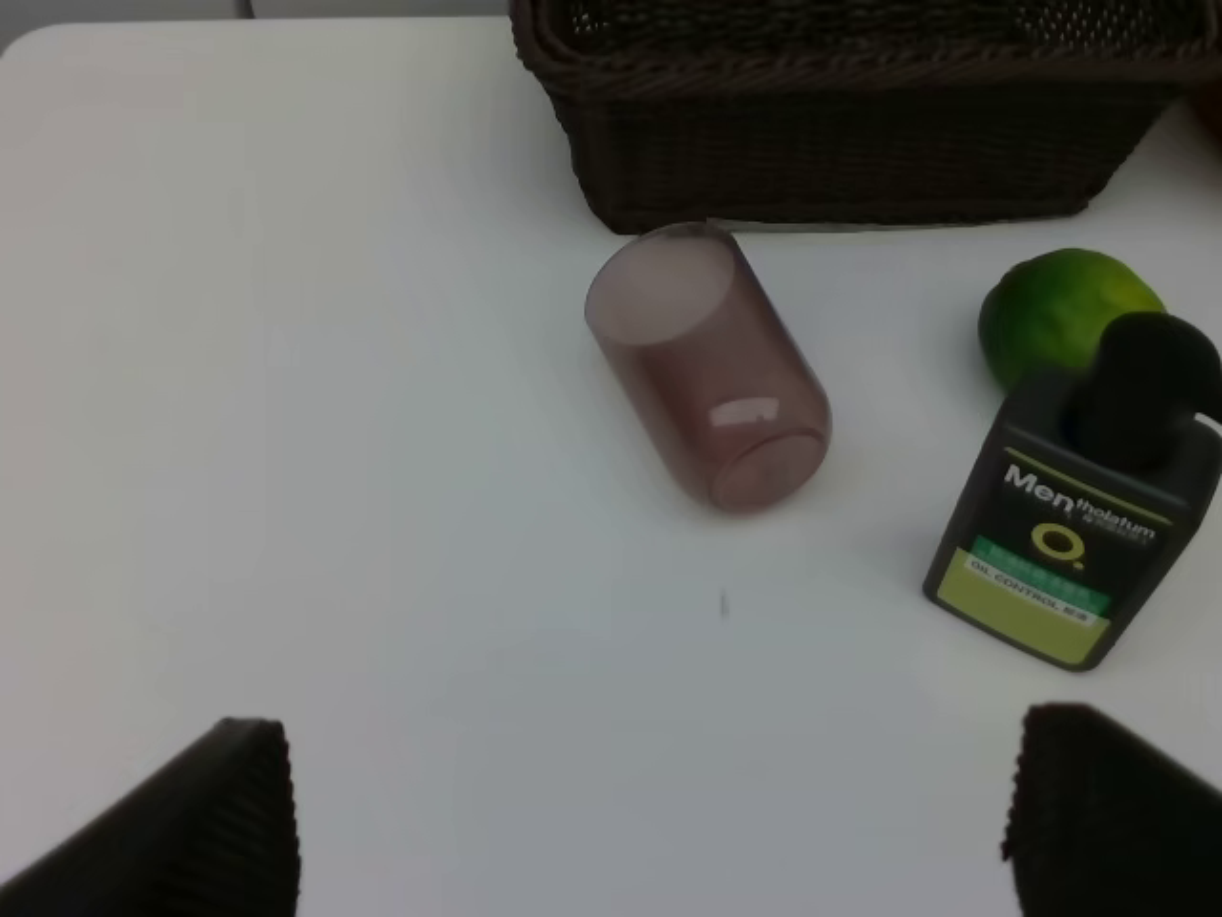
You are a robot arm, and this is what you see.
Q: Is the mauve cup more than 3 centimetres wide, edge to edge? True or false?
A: True.
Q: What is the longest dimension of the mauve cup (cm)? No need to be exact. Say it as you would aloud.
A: Eleven centimetres.
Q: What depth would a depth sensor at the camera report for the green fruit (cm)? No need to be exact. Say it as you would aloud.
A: Forty-four centimetres.
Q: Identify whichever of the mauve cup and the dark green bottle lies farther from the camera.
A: The mauve cup.
